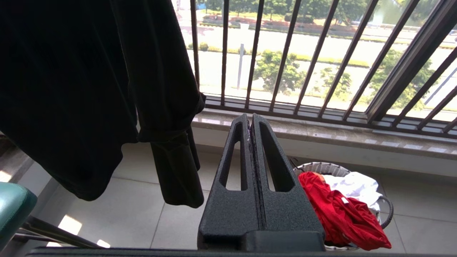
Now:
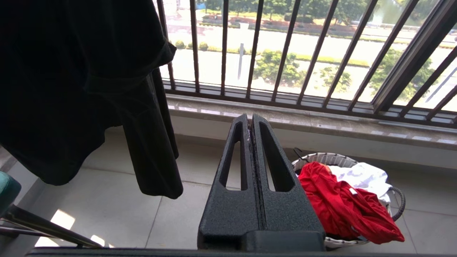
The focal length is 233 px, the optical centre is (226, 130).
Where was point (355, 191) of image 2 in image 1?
[347, 200]
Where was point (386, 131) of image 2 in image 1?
[379, 140]
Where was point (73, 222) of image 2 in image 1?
[80, 228]
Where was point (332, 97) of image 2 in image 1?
[328, 107]
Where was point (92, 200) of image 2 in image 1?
[98, 206]
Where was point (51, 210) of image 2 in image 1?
[59, 216]
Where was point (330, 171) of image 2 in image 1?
[324, 180]
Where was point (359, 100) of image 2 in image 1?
[354, 109]
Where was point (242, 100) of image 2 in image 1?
[241, 110]
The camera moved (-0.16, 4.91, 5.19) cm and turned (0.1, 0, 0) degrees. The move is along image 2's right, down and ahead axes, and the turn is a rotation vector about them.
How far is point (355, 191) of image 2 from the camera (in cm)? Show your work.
In image 1: (347, 200)
Lens distortion: small
Corrected for the turn = (347, 200) rotated by (-0.1, 0, 0) degrees = (347, 200)
Parallax in y = 200 − 191 = 9 px, too small to triangulate
Depth ≈ 78.8 cm
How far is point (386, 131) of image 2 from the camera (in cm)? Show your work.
In image 1: (379, 140)
Lens distortion: small
Corrected for the turn = (379, 140) rotated by (-0.1, 0, 0) degrees = (379, 140)
Parallax in y = 140 − 131 = 9 px, too small to triangulate
Depth ≈ 114.6 cm
